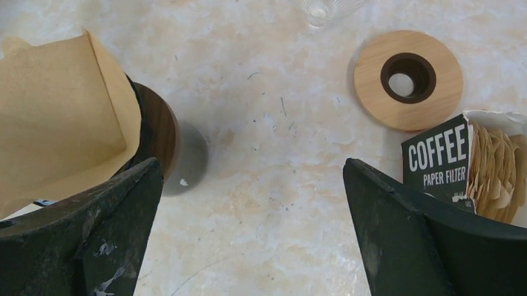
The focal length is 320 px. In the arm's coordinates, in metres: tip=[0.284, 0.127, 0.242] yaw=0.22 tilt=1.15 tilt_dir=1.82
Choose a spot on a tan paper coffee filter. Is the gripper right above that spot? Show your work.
Tan paper coffee filter: pixel (47, 130)
Going straight down, the gripper lands at: (272, 194)
Gap right in the picture: about -0.147 m
Gap up in the picture: about 0.032 m
Picture right, in the arm's axes = (cos(yaw), sin(yaw)) = (cos(0.22), sin(0.22)) = (0.976, 0.218)
Picture up, in the arm's axes = (-sin(yaw), cos(yaw)) = (-0.218, 0.976)
Move = gap right * picture right + gap up * picture up = -0.147 * (0.976, 0.218) + 0.032 * (-0.218, 0.976) = (-0.150, -0.001) m
Goal = tip + move = (0.284, 0.127) + (-0.150, -0.001) = (0.134, 0.126) m
Length of the move = sqrt((-0.150)^2 + (-0.001)^2) = 0.150 m
Lined up (within 0.02 m)? 0.150 >= 0.02, so no
